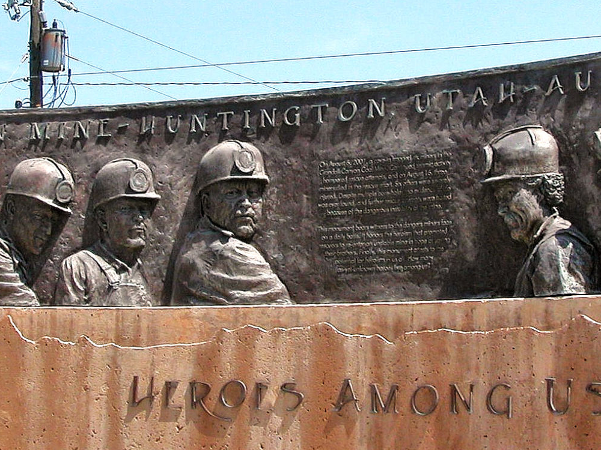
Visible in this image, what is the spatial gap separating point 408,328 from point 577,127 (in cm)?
191

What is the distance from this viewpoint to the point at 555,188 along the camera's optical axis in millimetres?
9379

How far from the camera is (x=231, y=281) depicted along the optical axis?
10.3 m

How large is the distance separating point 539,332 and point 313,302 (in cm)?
252

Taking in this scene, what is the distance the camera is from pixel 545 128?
9.51 metres

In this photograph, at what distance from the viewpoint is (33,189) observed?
11140 millimetres

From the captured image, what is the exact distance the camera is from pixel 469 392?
8246 mm

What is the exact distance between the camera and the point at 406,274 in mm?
9937

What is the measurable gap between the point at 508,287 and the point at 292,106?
7.23 feet

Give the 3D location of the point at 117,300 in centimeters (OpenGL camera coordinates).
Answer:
(-136, -56, -1067)

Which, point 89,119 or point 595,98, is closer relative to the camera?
point 595,98

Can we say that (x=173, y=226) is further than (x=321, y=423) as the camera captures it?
Yes

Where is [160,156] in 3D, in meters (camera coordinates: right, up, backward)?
(-1.08, 0.53, -11.02)

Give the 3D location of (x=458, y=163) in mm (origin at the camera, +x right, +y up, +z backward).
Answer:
(1080, 422, -9848)

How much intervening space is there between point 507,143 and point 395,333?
1.73 m

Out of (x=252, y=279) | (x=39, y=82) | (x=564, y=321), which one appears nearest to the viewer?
(x=564, y=321)

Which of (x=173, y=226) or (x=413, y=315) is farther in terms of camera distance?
(x=173, y=226)

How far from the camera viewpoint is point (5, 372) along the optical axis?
944 cm

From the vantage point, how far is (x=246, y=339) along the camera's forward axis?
8.96 metres

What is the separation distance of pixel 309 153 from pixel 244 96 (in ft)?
2.33

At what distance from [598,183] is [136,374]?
3200 millimetres

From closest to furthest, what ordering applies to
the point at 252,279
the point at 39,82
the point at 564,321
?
the point at 564,321, the point at 252,279, the point at 39,82

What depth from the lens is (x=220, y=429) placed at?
8875mm
